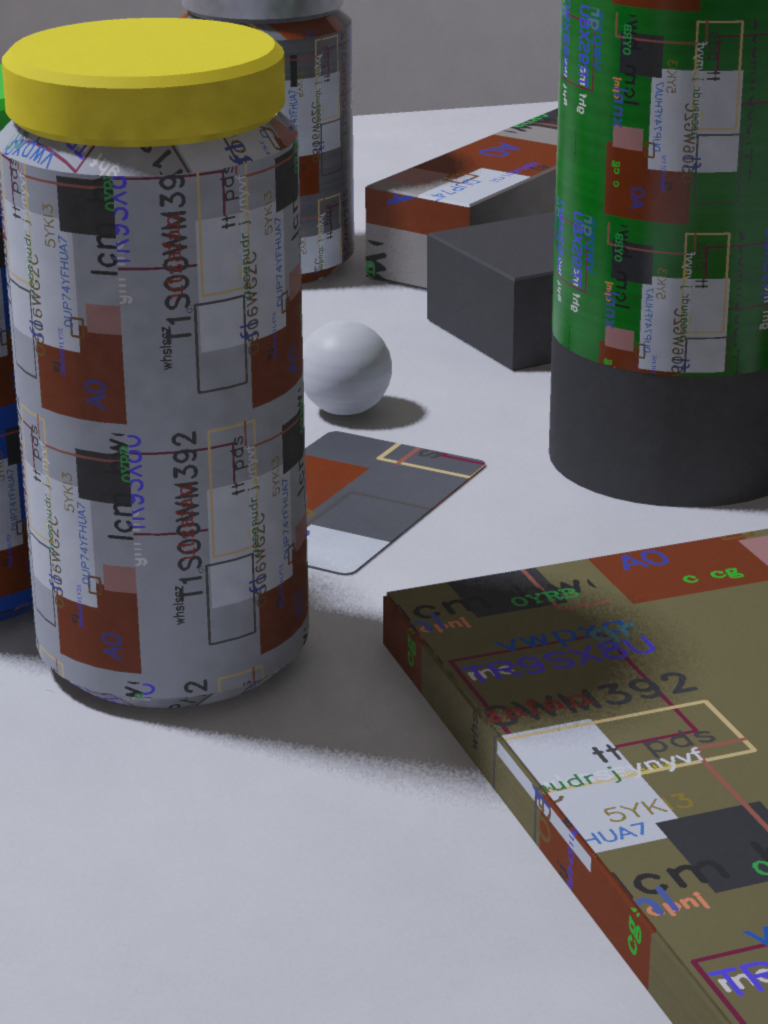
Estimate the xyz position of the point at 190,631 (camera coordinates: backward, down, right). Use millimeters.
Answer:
(-506, 28, -45)

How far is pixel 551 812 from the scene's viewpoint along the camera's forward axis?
1.492 ft

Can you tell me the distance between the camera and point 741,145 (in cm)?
58.0

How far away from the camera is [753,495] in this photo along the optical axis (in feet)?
2.057

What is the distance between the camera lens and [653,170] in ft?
1.920

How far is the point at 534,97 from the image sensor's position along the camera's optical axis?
3283 mm

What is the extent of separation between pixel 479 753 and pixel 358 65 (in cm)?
296.5

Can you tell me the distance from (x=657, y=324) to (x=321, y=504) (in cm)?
10.8

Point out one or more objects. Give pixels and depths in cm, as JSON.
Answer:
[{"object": "jar", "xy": [158, 354], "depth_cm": 47.7}, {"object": "card", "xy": [371, 495], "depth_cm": 63.0}]

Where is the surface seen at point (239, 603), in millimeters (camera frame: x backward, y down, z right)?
(-509, 21, -34)

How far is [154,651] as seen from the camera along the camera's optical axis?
50.7cm

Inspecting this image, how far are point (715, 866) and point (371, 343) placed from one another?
0.917ft

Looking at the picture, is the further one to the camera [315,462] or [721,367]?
[315,462]

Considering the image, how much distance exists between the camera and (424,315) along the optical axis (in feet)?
2.536

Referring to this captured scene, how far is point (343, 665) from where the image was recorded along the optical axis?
539 mm

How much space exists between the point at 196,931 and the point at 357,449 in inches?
9.72

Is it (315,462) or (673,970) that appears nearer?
(673,970)

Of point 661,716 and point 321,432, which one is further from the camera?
point 321,432
